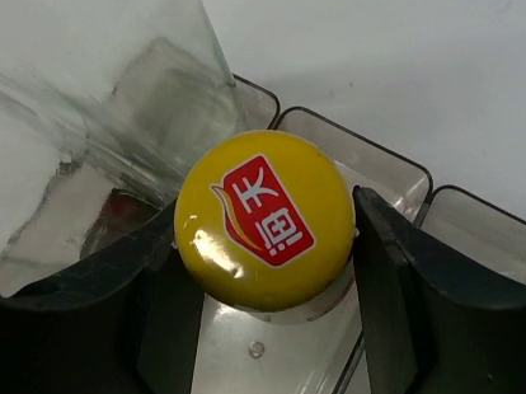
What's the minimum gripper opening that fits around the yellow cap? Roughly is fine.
3 cm
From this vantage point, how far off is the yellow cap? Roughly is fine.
9 cm
